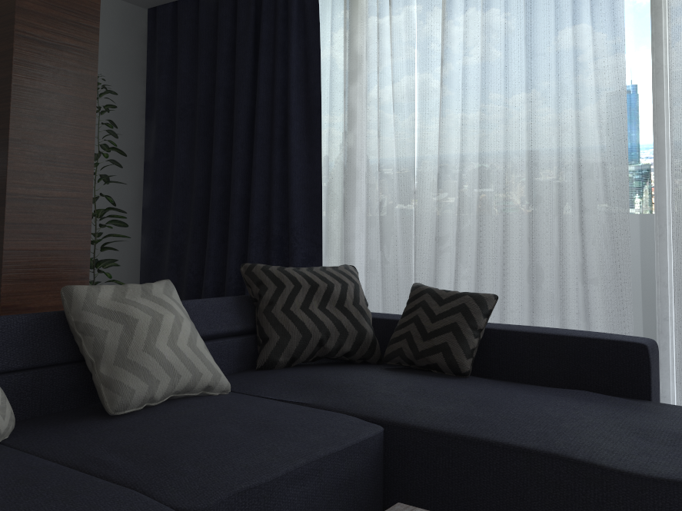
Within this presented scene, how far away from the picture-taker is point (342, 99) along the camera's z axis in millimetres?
4085

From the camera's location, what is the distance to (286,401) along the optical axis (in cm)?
239

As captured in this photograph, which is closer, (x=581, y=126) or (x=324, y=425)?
(x=324, y=425)

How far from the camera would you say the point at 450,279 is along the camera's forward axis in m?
3.69

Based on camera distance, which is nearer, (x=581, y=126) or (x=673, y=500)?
(x=673, y=500)

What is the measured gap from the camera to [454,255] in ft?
12.0

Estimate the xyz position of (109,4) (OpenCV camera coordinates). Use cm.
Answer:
(-163, -176, 462)

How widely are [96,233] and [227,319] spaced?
1.56 metres

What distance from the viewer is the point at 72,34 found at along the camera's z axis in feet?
10.6

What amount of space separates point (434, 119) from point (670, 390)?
1.75 m

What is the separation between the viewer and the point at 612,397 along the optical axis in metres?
2.43

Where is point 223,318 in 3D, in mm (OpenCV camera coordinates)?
(-489, 260, 2849)

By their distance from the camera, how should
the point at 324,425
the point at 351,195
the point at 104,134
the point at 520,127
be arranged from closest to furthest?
the point at 324,425, the point at 520,127, the point at 351,195, the point at 104,134

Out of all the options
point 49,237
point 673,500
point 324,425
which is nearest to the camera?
point 673,500

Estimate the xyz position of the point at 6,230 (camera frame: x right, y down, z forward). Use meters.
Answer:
(-1.50, -0.11, 3.03)

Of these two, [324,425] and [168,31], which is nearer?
[324,425]

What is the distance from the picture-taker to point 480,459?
1988 mm

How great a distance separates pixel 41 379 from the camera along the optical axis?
212 centimetres

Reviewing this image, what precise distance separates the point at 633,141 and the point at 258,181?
219 centimetres

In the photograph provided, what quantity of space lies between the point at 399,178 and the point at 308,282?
3.51 ft

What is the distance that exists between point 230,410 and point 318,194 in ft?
6.93

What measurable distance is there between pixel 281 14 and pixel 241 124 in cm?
75

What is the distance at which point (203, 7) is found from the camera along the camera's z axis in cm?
456
